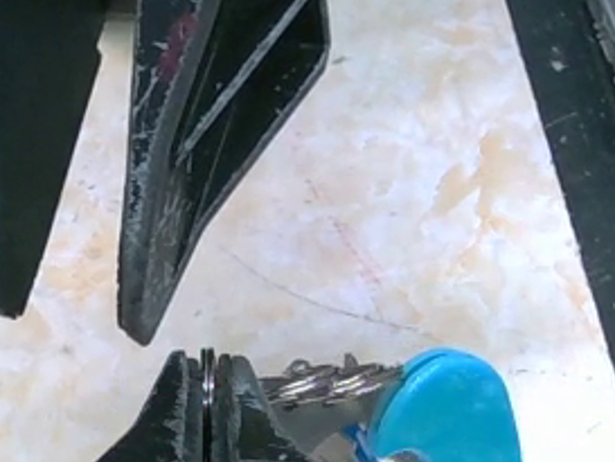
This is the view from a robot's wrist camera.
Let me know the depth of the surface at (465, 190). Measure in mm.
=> 387 millimeters
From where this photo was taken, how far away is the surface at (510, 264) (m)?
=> 0.359 meters
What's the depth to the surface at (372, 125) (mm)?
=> 422 millimeters
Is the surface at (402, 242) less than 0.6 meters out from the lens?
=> yes
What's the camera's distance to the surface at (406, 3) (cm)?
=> 47.2 centimeters
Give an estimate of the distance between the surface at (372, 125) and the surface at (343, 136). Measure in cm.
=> 1.5 centimeters
